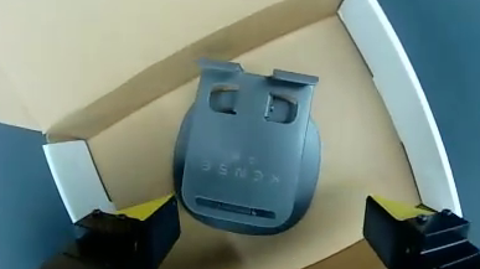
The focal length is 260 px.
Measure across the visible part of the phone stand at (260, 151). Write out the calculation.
Real size ≈ 8.6 cm
Opposite edges: (177, 139), (319, 161)
Apparent size = √((319 - 177)² + (161 - 139)²) = 144 px
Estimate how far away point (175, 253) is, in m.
0.149
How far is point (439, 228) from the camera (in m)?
0.061
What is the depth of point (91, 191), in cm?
13.4
